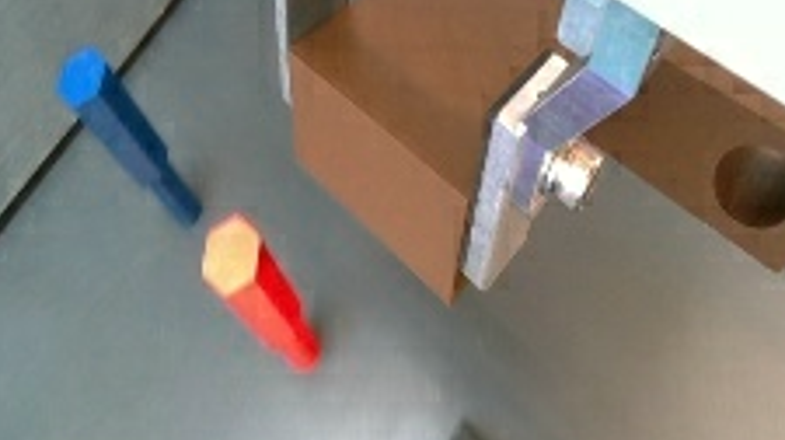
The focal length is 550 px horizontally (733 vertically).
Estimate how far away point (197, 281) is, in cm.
30.5
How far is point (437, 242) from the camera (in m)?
0.144
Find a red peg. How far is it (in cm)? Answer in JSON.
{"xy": [238, 267], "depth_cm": 18.9}
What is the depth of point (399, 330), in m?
0.278
